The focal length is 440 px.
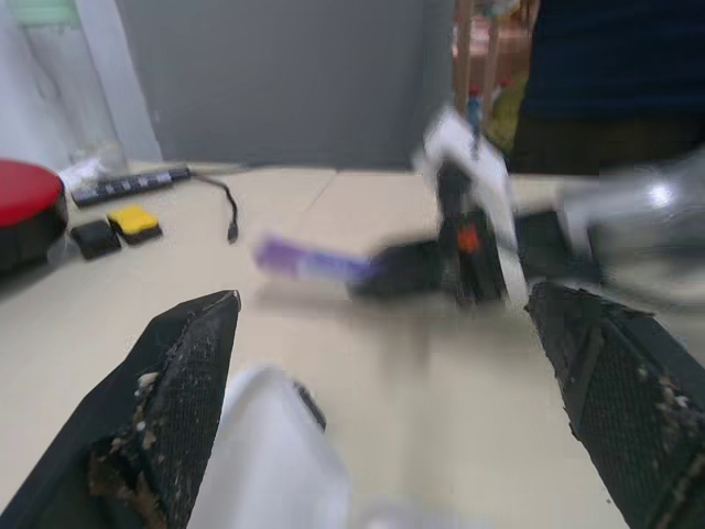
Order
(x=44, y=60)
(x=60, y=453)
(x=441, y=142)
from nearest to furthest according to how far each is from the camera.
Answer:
(x=60, y=453) < (x=441, y=142) < (x=44, y=60)

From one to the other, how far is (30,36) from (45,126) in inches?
4.55

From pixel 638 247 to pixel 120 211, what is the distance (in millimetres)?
489

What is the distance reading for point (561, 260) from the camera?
9.58 inches

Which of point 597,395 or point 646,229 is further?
point 646,229

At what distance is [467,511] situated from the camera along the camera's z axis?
0.670ft

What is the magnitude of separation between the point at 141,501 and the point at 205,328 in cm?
3.0

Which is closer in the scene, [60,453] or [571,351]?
[60,453]

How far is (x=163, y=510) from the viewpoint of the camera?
0.207 feet

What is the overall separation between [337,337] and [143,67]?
767mm

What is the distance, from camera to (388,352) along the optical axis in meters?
0.29

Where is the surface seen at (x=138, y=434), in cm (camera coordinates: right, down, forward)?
(-2.8, 2.2, 5.7)

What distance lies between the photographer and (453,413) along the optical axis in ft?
0.82

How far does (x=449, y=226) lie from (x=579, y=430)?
18.5 cm

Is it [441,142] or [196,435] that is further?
[441,142]

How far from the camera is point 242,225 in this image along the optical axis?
47.3 centimetres

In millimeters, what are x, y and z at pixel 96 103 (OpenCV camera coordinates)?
(-348, -223, 586)

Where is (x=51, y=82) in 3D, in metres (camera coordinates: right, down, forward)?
(-0.396, -0.243, 0.566)

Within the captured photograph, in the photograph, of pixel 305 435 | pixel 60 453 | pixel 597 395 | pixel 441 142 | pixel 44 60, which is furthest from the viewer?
pixel 44 60

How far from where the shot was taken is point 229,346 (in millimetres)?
96

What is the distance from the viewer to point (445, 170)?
250 millimetres

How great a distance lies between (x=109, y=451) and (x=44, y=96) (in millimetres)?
696

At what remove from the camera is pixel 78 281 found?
404 millimetres
